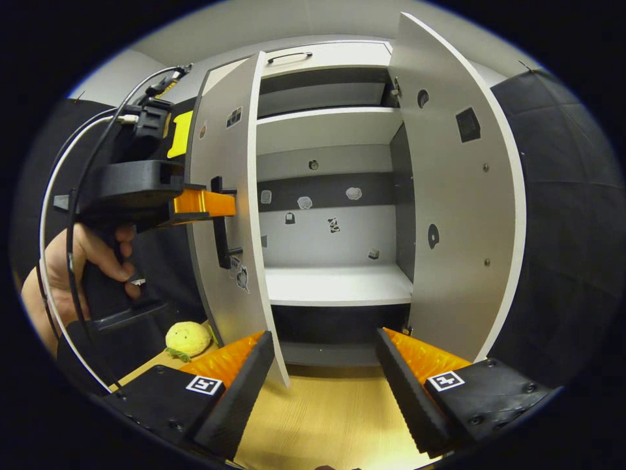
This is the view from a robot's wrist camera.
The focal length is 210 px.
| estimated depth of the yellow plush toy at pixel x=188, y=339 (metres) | 0.562 |
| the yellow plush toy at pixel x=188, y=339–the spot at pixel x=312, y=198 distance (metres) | 0.723 |
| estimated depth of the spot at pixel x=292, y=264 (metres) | 0.723 |
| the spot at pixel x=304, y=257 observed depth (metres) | 0.710 |
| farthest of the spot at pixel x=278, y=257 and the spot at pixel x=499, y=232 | spot at pixel x=278, y=257 |
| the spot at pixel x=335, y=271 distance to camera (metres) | 0.616 |
